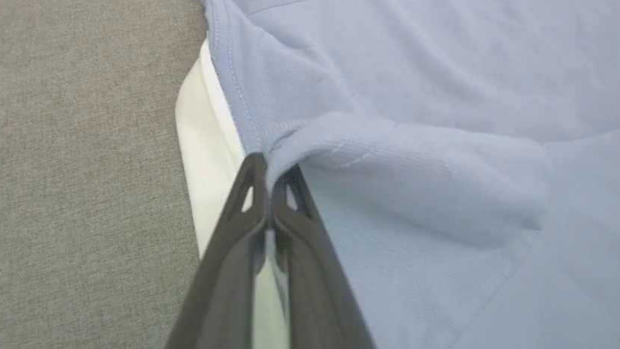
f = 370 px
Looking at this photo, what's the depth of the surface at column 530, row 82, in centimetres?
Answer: Maybe 23.2 centimetres.
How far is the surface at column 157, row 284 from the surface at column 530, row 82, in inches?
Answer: Around 9.4 inches, point to point.
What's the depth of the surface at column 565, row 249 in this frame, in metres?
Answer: Around 0.195 metres.
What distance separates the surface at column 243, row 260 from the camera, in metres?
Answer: Depth: 0.073 metres.
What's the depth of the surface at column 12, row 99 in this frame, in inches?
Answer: 7.5 inches.
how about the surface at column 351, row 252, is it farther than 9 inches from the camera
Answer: no
